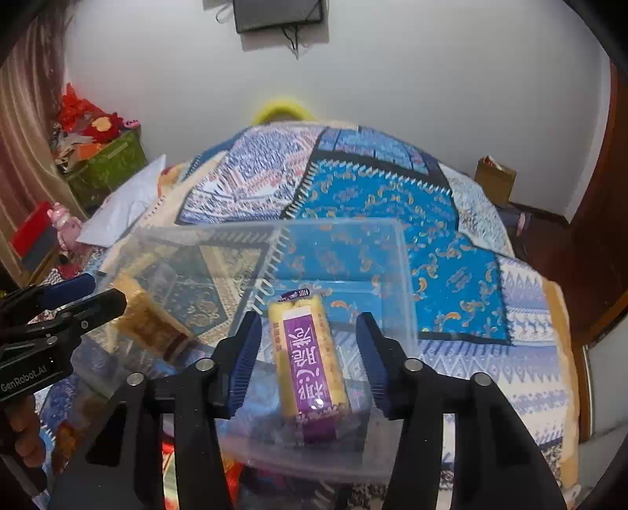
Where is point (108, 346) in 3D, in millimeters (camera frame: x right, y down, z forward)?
(-242, 106, 209)

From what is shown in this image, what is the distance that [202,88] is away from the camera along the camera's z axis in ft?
3.186

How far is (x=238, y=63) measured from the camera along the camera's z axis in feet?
2.847

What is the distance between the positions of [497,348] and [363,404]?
135 millimetres

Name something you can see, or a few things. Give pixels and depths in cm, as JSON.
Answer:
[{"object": "bin", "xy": [403, 274], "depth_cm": 13.6}, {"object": "purple label", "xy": [310, 353], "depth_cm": 15.9}]

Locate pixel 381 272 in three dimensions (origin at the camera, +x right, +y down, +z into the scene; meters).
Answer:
(0.067, 0.011, 0.213)

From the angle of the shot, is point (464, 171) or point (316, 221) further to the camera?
point (464, 171)

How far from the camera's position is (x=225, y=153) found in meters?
0.407

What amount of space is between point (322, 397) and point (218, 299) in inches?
5.68

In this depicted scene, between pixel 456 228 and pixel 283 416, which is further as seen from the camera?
pixel 456 228

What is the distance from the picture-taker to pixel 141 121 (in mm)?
1099

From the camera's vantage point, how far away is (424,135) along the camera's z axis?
1.020 metres

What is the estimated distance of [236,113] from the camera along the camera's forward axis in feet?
3.556

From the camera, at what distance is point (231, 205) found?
32.5 cm

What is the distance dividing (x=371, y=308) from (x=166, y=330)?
173 mm

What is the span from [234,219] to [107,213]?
760 millimetres

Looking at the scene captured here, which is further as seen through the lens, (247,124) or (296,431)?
(247,124)

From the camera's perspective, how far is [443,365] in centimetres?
16.1
